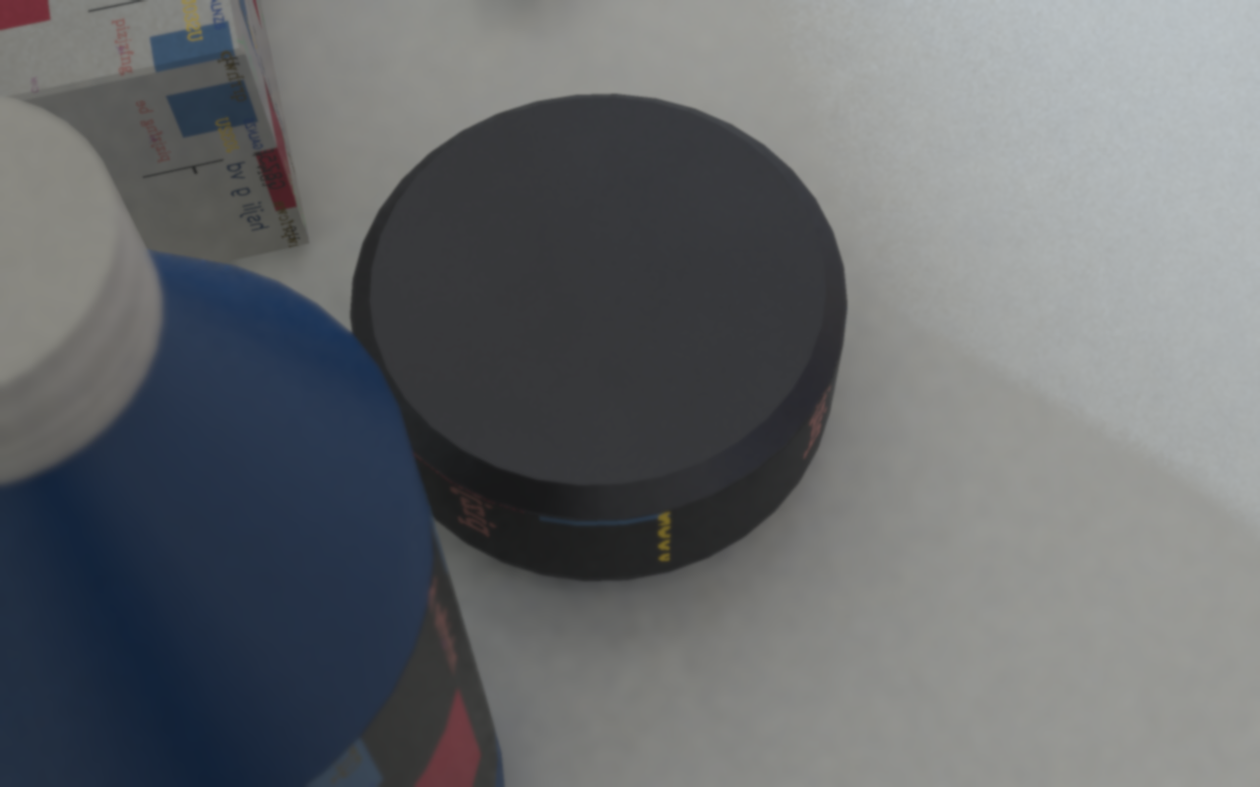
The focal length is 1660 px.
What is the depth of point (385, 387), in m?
0.18
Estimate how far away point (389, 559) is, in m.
0.17
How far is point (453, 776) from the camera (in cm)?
22.3
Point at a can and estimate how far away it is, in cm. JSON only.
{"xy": [603, 332], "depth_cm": 27.6}
